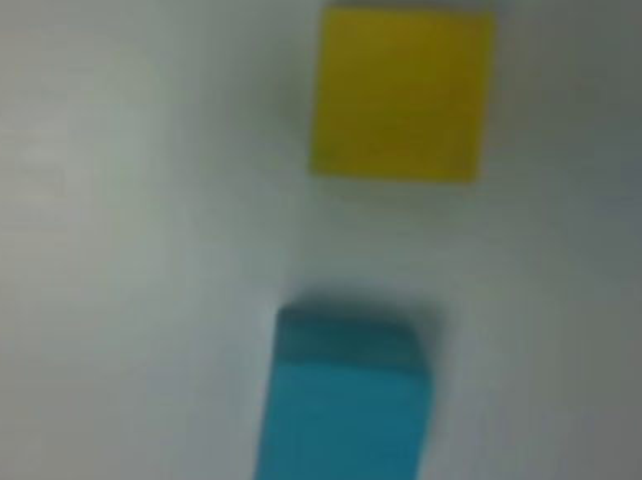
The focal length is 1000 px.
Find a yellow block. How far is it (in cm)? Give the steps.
Location: (400, 83)
Endpoints: (396, 178), (408, 11)
Size in the image = √((408 - 396)² + (178 - 11)²) = 167 px
Actual size ≈ 3.9 cm
Distance = focal length · actual size / size in the image = 1000 · 3.9 / 167 = 23.4 cm
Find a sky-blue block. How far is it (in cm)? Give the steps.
Location: (349, 387)
Endpoints: (265, 407), (424, 430)
Size in the image = √((424 - 265)² + (430 - 407)²) = 161 px
Actual size ≈ 3.9 cm
Distance = focal length · actual size / size in the image = 1000 · 3.9 / 161 = 24.2 cm
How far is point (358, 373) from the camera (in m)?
0.242
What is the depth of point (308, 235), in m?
0.271
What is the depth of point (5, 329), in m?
0.272
